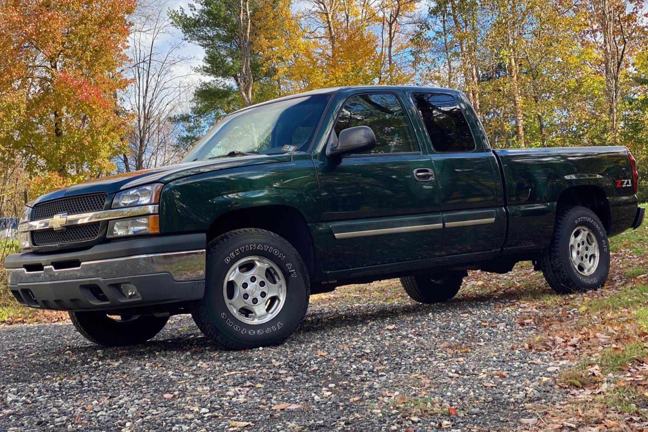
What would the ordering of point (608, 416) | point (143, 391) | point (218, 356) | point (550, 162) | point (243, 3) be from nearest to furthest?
point (608, 416)
point (143, 391)
point (218, 356)
point (550, 162)
point (243, 3)

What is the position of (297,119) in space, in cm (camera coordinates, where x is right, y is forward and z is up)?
(-23, 582, 83)

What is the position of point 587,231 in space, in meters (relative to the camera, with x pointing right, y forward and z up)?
(2.89, 7.40, -0.18)

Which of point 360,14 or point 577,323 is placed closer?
point 577,323

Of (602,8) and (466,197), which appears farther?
(602,8)

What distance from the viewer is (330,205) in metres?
5.44

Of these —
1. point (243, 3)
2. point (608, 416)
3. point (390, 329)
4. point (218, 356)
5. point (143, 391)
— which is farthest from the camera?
point (243, 3)

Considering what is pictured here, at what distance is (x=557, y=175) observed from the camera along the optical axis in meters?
7.05

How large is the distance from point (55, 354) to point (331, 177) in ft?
9.32

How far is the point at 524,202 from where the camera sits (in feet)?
22.2

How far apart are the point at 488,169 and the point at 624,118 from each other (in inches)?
1059

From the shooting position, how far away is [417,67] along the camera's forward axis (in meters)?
31.9

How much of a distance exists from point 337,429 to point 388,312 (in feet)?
13.5

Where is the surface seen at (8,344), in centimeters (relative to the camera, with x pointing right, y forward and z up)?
(-323, 689, -132)

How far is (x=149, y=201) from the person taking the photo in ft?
15.3

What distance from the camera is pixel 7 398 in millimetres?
4121

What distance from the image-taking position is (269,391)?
4.00 meters

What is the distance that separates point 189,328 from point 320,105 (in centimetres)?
293

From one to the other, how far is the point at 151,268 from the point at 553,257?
4.40 m

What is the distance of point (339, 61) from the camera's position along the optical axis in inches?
1098

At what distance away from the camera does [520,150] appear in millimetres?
6875

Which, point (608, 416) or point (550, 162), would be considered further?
point (550, 162)

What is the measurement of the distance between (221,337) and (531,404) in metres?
2.29
